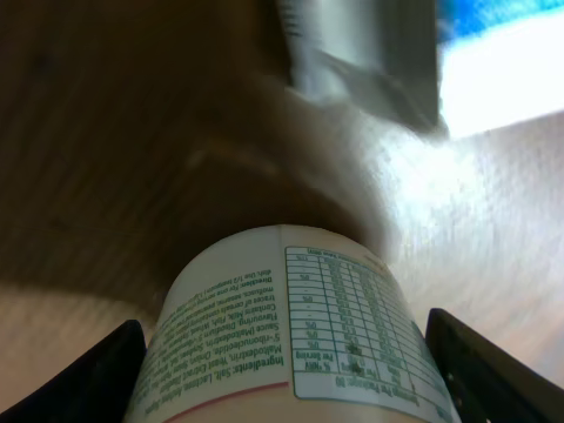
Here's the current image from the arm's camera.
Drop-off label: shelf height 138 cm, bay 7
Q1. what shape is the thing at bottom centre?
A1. Rounded, like a cylinder

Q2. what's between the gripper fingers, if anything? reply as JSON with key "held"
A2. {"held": "pale container with printed ingredients text"}

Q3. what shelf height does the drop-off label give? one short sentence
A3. The shelf height is 138 cm.

Q4. from the fingertips, is the spot at (289, 307) under 1.8 centimeters away
A4. no

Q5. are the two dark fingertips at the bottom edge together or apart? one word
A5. Apart

